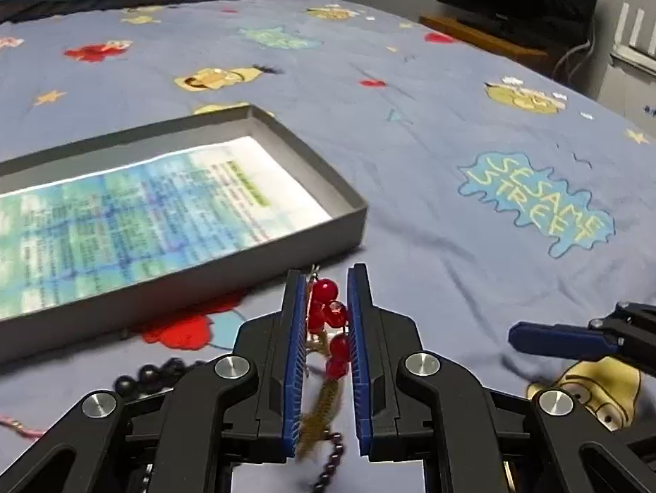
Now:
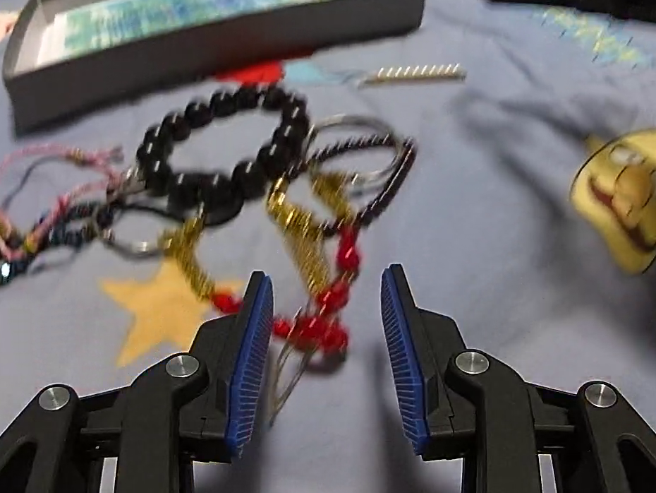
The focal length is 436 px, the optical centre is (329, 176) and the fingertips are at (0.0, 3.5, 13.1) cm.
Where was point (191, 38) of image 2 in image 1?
[112, 305]
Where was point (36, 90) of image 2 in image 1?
out of view
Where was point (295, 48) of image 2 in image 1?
[225, 292]
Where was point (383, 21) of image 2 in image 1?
[319, 251]
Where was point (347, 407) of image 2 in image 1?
out of view
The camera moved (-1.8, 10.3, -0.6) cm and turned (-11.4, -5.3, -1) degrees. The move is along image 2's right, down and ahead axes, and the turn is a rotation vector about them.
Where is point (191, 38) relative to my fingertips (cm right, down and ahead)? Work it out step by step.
In image 1: (112, 305)
Lens distortion: too large to triangulate
Depth ~ 23.5 cm
Right of the camera ~ -8.0 cm
Down from the camera ~ -8.0 cm
Offset = (right, down, depth) - fingertips = (-8.0, -8.0, 23.5) - (0.0, 3.5, 13.1) = (-8.0, -11.5, 10.4) cm
Is that point where the fingertips would close? no
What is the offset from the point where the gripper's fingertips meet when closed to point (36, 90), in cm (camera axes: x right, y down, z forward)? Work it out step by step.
In image 1: out of view, so can't triangulate
Depth ~ 20.2 cm
Right of the camera ~ -16.6 cm
Down from the camera ~ -4.8 cm
Offset = (right, down, depth) - fingertips = (-16.6, -4.8, 20.2) - (0.0, 3.5, 13.1) = (-16.6, -8.3, 7.1) cm
Is that point where the fingertips would close? no
